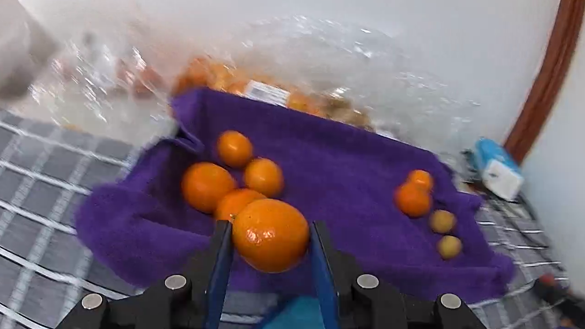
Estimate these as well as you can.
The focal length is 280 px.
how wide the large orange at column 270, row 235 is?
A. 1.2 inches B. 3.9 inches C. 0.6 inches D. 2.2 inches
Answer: A. 1.2 inches
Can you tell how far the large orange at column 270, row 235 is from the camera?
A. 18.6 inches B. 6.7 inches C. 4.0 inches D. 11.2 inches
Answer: C. 4.0 inches
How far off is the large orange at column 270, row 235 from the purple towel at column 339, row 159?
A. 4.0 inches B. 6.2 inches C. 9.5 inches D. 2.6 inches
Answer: C. 9.5 inches
